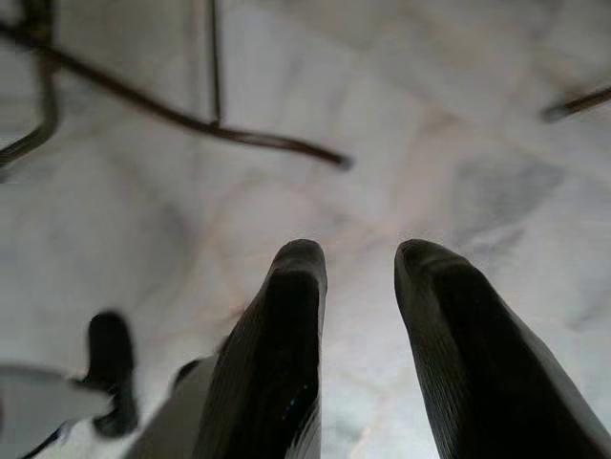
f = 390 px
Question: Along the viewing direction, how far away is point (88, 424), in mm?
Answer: 620 mm

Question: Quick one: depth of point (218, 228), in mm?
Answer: 674 mm

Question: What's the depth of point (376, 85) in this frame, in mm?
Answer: 791 mm

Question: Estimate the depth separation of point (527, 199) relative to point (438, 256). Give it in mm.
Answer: 625 mm

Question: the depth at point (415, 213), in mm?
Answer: 677 mm

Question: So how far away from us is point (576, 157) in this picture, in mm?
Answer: 757 mm

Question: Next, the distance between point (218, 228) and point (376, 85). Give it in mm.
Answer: 433 mm

